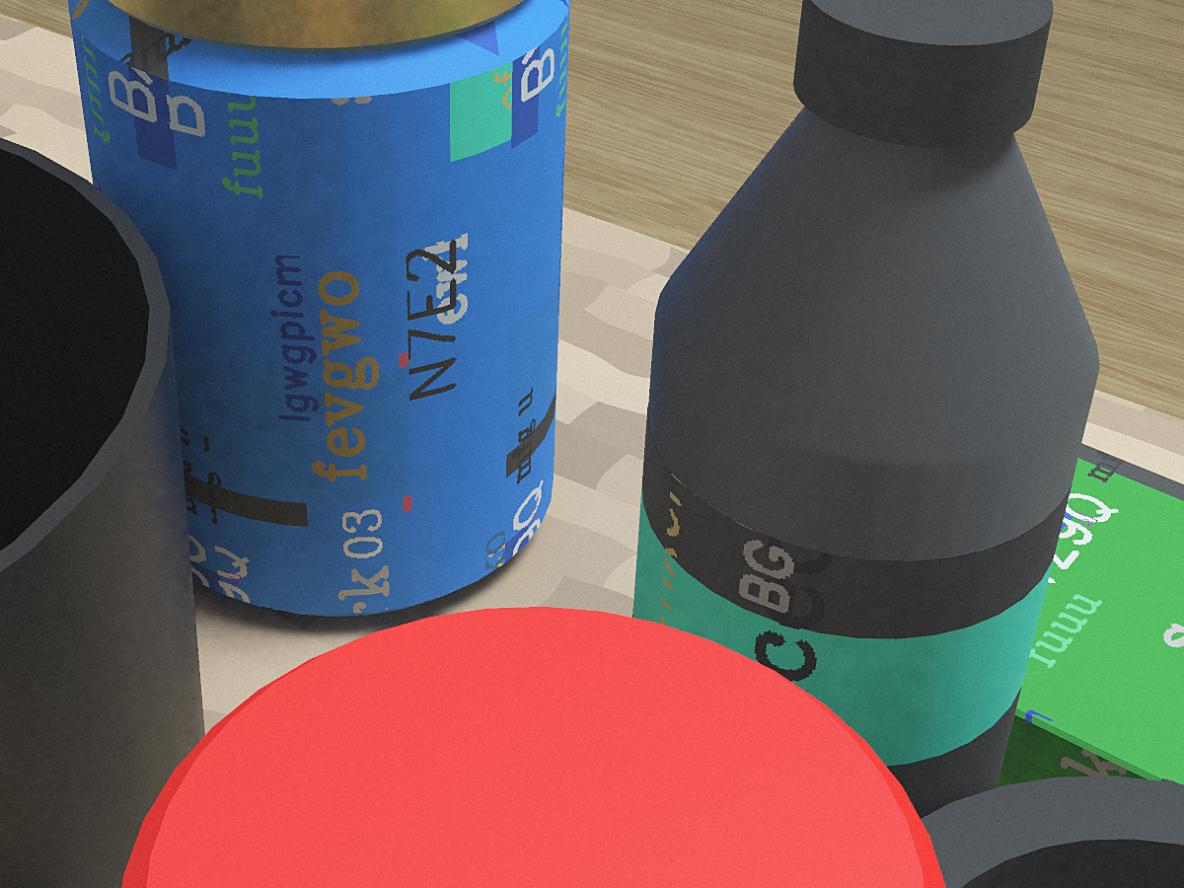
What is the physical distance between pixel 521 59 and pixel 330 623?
0.12 meters

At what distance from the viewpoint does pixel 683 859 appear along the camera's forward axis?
123mm

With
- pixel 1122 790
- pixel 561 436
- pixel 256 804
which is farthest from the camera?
pixel 561 436

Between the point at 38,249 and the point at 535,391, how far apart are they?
95mm

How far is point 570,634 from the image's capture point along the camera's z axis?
141 mm

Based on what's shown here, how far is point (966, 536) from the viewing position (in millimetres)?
234

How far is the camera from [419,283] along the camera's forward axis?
0.31 metres

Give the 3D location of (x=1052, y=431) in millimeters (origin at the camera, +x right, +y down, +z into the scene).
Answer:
(59, -2, 231)

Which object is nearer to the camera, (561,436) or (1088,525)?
(1088,525)

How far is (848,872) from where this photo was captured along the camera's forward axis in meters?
0.12

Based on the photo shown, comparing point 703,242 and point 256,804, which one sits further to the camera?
point 703,242

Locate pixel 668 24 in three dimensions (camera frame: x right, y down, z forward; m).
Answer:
(0.117, -0.644, 2.788)

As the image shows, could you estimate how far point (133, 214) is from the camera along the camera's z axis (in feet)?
1.03

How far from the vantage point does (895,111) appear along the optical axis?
0.21m

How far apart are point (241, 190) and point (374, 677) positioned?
17.8 cm

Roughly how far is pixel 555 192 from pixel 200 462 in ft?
0.27

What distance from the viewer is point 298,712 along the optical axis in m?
0.13
